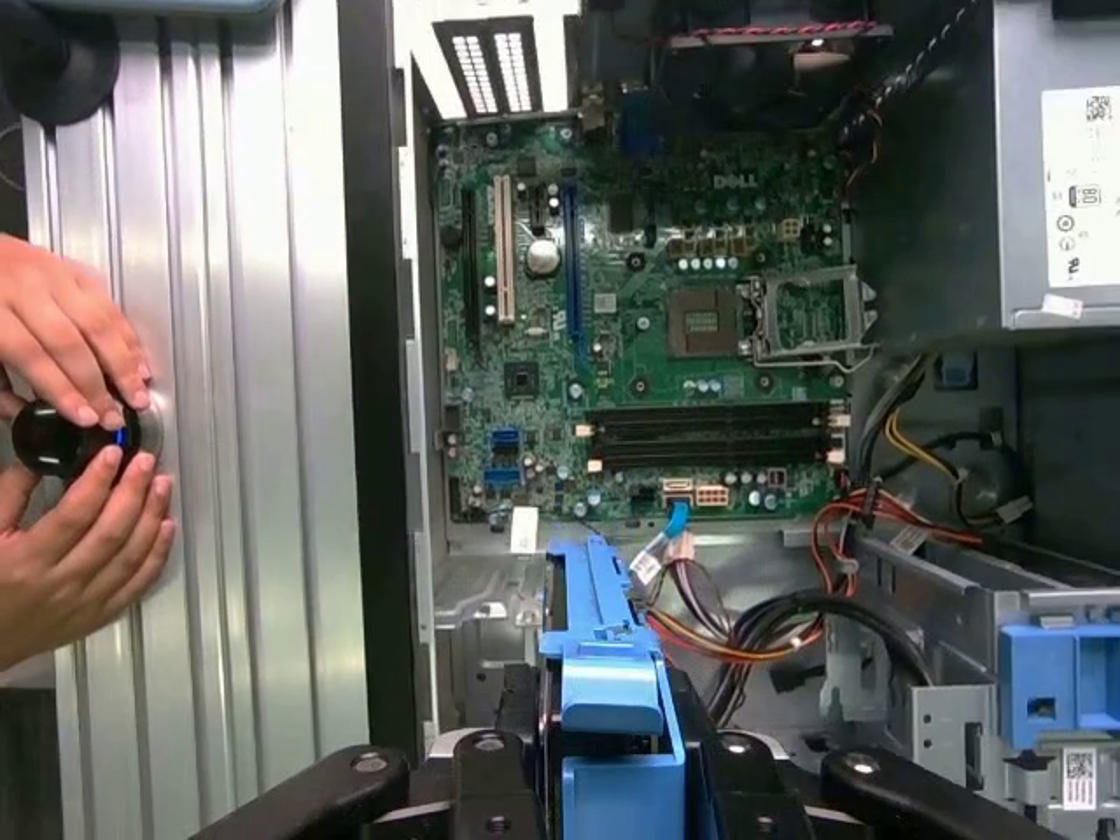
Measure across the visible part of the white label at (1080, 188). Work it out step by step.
True size ≈ 7.7 cm
Opposite edges: (1080, 90), (1080, 286)
Size in pixels = 286 - 90 = 196 px
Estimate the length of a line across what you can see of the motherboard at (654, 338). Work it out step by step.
True size ≈ 21.2 cm
Opposite edges: (650, 159), (658, 511)
Size in pixels = √((658 - 650)² + (511 - 159)²) = 352 px
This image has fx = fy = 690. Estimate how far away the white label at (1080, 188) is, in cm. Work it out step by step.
Distance from the camera = focal length × true size / size in pixels = 690 × 7.7 / 196 = 27.1 cm
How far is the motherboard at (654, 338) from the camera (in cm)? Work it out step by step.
Distance from the camera = focal length × true size / size in pixels = 690 × 21.2 / 352 = 41.6 cm
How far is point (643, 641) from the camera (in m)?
0.147
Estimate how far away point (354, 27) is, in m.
0.263
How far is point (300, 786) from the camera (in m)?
0.097
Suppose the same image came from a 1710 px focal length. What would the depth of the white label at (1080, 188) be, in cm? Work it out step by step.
Distance from the camera = focal length × true size / size in pixels = 1710 × 7.7 / 196 = 67.2 cm
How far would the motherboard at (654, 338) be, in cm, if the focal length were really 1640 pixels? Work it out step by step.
Distance from the camera = focal length × true size / size in pixels = 1640 × 21.2 / 352 = 98.8 cm
